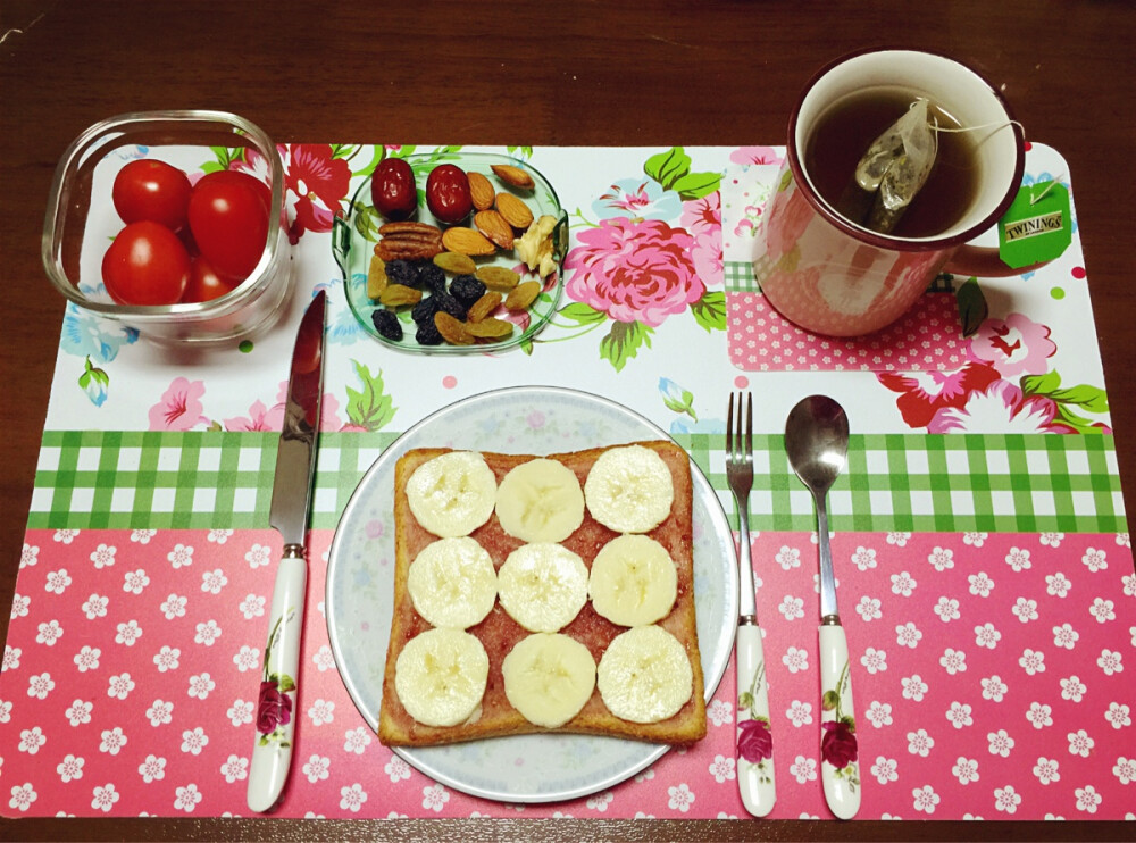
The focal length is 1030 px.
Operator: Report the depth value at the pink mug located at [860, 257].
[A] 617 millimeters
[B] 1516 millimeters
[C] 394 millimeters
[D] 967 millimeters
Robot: [C]
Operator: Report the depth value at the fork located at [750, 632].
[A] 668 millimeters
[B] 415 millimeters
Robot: [B]
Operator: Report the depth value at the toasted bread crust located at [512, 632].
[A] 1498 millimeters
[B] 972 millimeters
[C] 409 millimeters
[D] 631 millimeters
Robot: [C]
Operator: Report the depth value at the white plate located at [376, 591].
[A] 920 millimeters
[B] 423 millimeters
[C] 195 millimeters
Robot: [B]
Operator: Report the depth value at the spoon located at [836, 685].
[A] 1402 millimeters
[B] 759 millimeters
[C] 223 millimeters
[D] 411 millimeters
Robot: [D]
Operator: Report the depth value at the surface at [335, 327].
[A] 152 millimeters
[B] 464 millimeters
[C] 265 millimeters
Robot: [B]
